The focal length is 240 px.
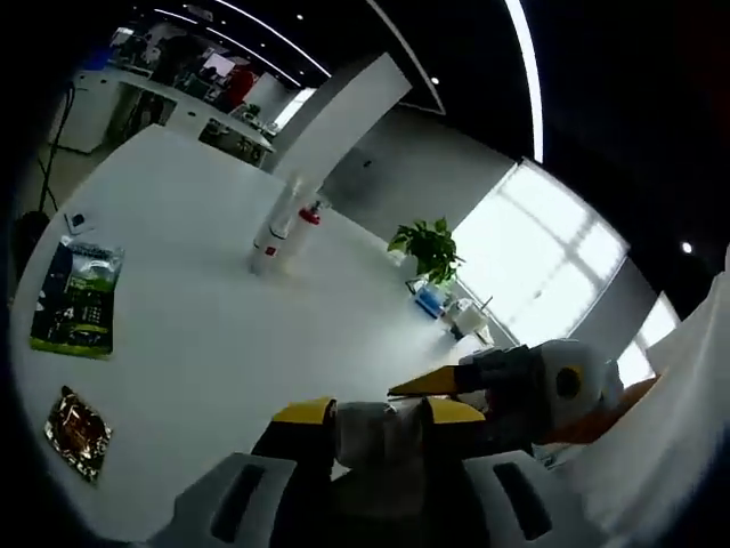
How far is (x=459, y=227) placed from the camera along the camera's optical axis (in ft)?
8.645

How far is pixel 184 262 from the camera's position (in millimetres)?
265

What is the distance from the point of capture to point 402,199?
9.801ft

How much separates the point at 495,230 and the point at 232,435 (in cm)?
283.3

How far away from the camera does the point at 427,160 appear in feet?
9.430

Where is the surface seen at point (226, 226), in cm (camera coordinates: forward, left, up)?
(41.6, 30.9, 12.8)

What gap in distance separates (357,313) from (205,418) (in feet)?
1.377

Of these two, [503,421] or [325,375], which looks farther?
[325,375]

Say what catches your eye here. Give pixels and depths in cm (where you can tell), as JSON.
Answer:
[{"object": "smaller packet", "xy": [79, 433]}, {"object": "flat packet", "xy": [79, 299]}, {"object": "potted plant", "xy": [430, 250], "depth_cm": 120.0}]

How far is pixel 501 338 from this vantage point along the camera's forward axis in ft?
7.137

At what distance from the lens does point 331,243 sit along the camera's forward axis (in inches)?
32.69

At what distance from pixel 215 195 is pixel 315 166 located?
257.1 cm

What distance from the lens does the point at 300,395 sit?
0.263 metres

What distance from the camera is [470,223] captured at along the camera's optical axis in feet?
8.511

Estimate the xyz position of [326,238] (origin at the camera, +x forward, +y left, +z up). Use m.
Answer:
(0.844, 0.178, 0.182)

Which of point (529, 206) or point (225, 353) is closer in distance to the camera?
point (225, 353)

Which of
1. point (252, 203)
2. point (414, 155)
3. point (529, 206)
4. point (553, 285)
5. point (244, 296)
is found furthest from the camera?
point (414, 155)

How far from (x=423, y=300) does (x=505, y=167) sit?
2.460 metres
